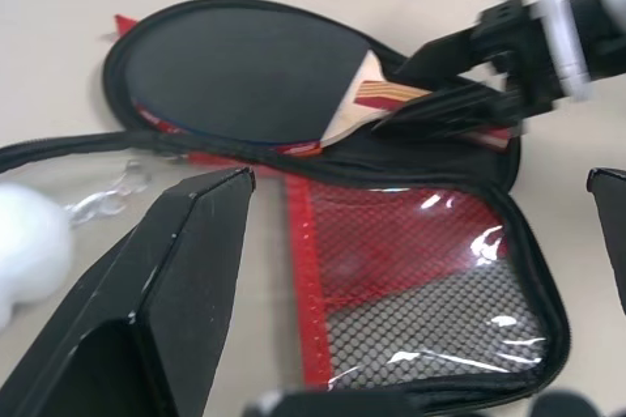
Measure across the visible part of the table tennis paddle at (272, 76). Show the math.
Real size ≈ 19.3 cm
Edges: (117, 45), (405, 103)
Size in the image = √((405 - 117)² + (103 - 45)²) = 294 px
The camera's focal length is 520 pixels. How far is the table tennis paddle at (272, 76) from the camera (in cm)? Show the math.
Depth = focal length · real size / size in the image = 520 · 19.3 / 294 = 34.1 cm
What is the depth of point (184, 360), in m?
0.068
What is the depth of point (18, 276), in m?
0.204
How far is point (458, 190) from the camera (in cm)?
27.3
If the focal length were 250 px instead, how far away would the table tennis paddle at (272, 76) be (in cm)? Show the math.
Depth = focal length · real size / size in the image = 250 · 19.3 / 294 = 16.4 cm
